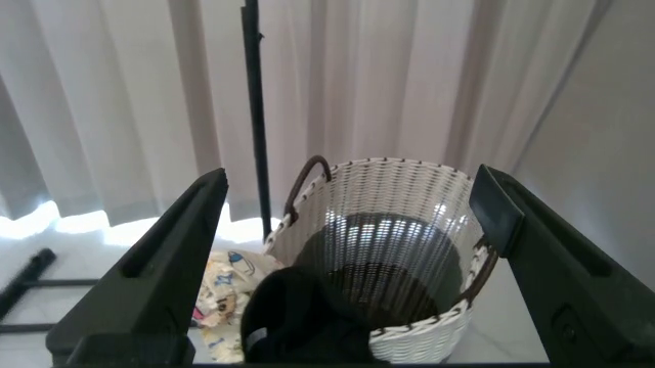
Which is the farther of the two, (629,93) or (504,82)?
(504,82)

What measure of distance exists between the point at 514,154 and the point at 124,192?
141.0 cm

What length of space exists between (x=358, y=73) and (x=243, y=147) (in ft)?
1.421

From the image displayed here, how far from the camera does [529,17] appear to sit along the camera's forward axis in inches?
36.65

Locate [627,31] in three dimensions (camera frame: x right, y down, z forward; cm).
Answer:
(83.9, -42.3, 89.6)

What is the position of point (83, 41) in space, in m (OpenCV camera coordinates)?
(-0.659, -0.392, 0.894)

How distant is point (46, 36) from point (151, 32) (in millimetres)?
294

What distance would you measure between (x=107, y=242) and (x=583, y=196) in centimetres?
148.2

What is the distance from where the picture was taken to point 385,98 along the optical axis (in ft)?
3.204

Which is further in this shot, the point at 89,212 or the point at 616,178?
the point at 89,212

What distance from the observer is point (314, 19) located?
85.2 cm

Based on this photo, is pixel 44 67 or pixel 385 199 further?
pixel 44 67

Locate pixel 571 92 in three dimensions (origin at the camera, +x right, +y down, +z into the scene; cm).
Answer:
(80.3, -29.8, 105.4)

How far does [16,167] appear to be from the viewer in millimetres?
1090

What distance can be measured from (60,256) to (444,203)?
111.3 cm

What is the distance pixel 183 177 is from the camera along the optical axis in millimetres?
1124

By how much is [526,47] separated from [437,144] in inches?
15.46

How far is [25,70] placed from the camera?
0.949 m

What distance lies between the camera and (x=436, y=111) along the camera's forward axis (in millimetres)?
996

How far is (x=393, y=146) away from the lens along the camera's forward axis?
1.080m

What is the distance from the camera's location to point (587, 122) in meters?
0.993
